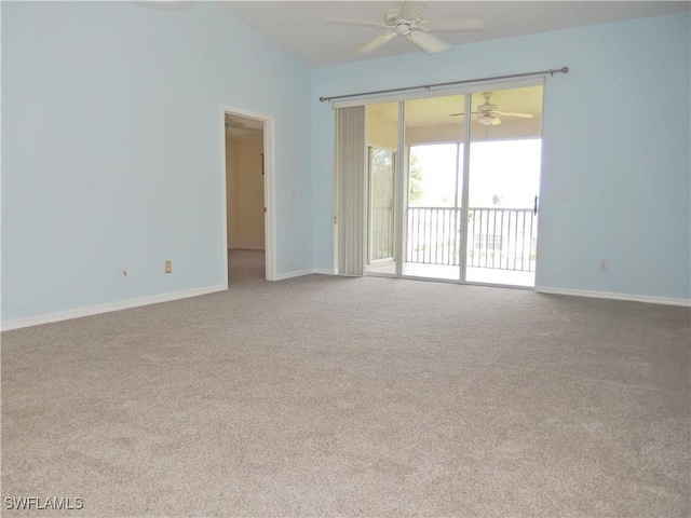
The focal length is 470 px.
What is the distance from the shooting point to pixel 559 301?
465 cm

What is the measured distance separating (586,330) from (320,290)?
2.68 metres

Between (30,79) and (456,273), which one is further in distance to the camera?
(456,273)

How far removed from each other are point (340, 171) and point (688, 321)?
13.7ft

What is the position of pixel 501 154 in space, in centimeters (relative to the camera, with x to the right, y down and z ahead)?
(184, -123, 558)

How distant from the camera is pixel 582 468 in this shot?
1.67m

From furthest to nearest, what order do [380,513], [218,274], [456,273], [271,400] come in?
[456,273], [218,274], [271,400], [380,513]

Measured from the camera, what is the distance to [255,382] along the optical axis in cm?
246

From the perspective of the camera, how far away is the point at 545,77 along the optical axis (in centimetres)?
497

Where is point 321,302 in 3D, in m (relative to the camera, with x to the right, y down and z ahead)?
(-0.23, 0.42, 4.55)

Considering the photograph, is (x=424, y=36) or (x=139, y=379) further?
(x=424, y=36)

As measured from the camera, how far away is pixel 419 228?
731cm

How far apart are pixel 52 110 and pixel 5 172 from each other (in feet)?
1.98

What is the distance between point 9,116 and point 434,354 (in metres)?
3.40

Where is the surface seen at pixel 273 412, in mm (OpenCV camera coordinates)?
(-320, 686, 2104)

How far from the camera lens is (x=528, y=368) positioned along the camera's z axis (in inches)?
106

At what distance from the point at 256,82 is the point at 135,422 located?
4.46m

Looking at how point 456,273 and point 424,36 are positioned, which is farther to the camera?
point 456,273

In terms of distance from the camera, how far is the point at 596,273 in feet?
16.1

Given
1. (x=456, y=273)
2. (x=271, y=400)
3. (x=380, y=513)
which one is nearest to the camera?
(x=380, y=513)

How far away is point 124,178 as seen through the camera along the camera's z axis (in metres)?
4.18

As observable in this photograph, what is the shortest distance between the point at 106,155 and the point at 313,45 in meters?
2.88

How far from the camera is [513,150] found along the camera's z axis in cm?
553
